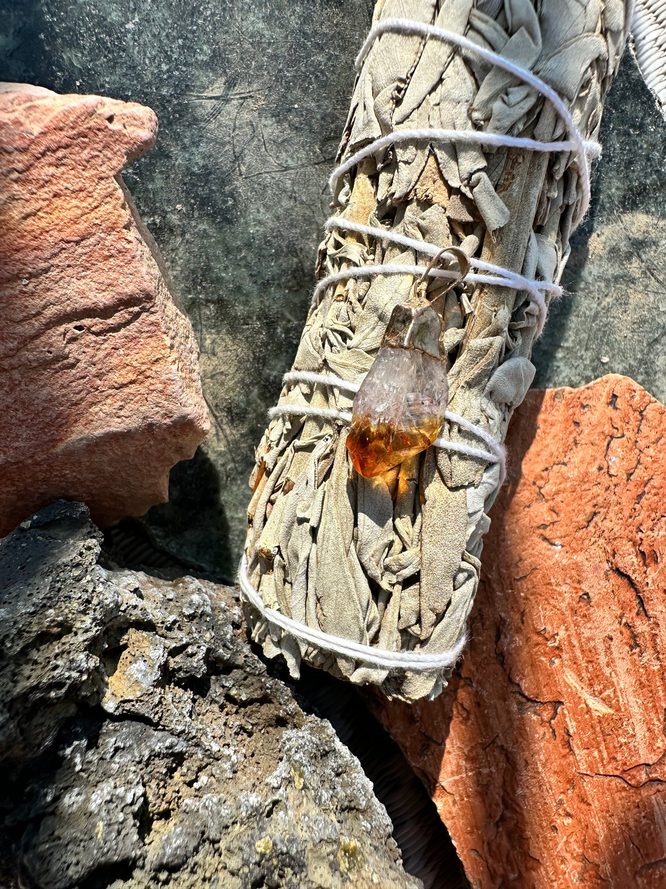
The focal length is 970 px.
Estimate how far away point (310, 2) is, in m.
0.206
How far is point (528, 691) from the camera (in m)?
0.190
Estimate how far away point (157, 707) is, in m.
0.168
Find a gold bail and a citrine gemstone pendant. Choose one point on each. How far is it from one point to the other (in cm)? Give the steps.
Gold bail: at (438, 262), depth: about 16.3 cm
Citrine gemstone pendant: at (404, 384), depth: about 15.8 cm
Offset in the image plane: about 2.2 cm
Depth offset = 16.3 - 15.8 = 0.5 cm
Total distance = sqrt(offset in the image plane^2 + depth offset^2) = sqrt(2.2^2 + 0.5^2) = 2.3 cm
